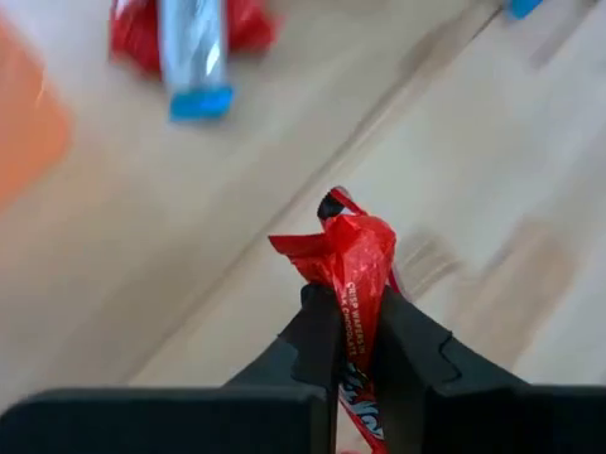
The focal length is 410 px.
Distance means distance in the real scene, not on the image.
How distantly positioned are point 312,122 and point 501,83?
4.74 inches

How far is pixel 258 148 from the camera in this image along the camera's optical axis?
216mm

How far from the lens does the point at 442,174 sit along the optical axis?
0.226 m

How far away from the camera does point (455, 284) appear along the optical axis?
0.700 feet

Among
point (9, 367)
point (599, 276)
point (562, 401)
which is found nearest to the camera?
point (562, 401)

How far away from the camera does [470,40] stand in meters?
0.247

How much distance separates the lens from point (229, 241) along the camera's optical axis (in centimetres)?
20.4

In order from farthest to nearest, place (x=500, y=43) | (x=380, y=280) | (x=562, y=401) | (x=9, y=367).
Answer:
(x=500, y=43) → (x=9, y=367) → (x=380, y=280) → (x=562, y=401)

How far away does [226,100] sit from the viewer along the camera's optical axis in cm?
20.5

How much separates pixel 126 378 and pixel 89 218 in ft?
0.254

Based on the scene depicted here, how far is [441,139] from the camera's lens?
230mm

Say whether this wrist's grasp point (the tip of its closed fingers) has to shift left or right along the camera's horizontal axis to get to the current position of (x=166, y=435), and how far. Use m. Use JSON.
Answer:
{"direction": "left", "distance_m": 0.025}

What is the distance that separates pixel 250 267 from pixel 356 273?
0.120 meters

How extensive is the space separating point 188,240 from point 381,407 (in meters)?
0.145

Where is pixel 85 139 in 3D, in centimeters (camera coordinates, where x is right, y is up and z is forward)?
(-10.8, 4.4, 20.6)

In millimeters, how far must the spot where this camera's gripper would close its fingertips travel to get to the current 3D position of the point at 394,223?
115

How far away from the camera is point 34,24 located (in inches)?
8.46

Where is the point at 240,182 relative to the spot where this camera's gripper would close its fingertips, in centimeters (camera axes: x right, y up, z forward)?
(-4.5, 4.3, 10.2)

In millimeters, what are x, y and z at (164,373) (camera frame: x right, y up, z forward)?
(-63, -68, 188)

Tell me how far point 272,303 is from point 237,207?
51 mm

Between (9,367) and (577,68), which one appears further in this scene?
(577,68)

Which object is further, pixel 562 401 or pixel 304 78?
pixel 304 78

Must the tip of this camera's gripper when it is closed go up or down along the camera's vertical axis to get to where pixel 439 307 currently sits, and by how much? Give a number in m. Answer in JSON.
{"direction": "down", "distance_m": 0.022}

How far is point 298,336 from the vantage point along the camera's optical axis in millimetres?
75

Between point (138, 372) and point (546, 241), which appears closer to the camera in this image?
point (138, 372)

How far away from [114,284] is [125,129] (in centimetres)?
7.8

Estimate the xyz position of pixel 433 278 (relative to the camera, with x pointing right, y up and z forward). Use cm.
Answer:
(6.9, -2.7, 21.3)
